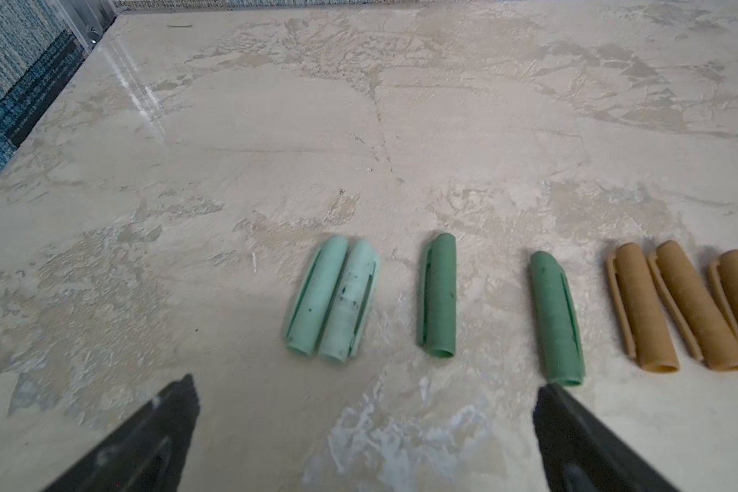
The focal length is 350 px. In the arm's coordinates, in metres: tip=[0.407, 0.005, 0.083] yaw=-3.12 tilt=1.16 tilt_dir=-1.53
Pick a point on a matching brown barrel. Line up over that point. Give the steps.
Matching brown barrel: pixel (631, 285)
Where the gripper would land: (366, 445)
Gap right in the image ≈ 0.129 m
Gap up in the image ≈ 0.058 m
Image right, in the arm's axes = (cos(yaw), sin(yaw)) = (cos(-3.12), sin(-3.12)) = (-1.000, -0.022)
Image up, in the arm's axes = (-sin(yaw), cos(yaw)) = (0.022, -1.000)
Move = gap right × image right + gap up × image up = 0.129 × (-1.000, -0.022) + 0.058 × (0.022, -1.000) = (-0.128, -0.061) m
New position = tip + move = (0.407, 0.005) + (-0.128, -0.061) = (0.279, -0.056) m
Length of the move = √((-0.128)² + (-0.061)²) = 0.142 m
Lined up before the move (within 0.02 m)? 0.142 ≥ 0.02, so no
